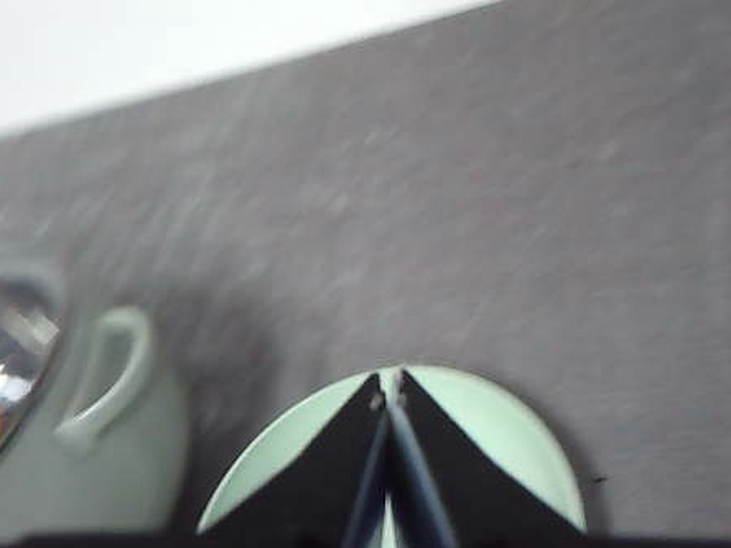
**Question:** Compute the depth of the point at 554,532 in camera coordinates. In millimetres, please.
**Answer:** 79 millimetres

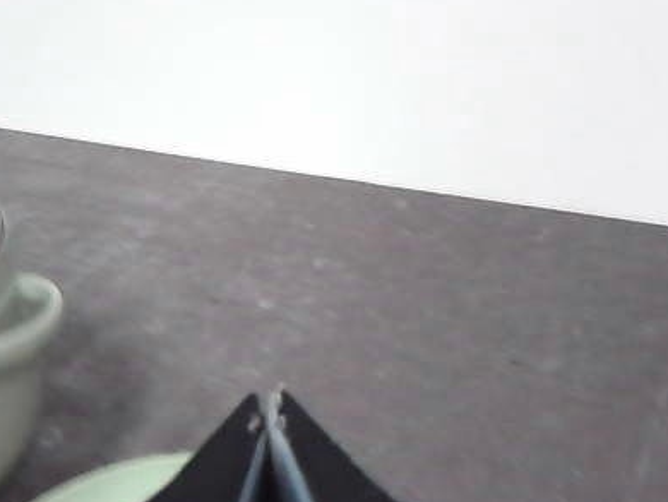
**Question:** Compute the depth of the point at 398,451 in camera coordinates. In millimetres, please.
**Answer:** 462 millimetres

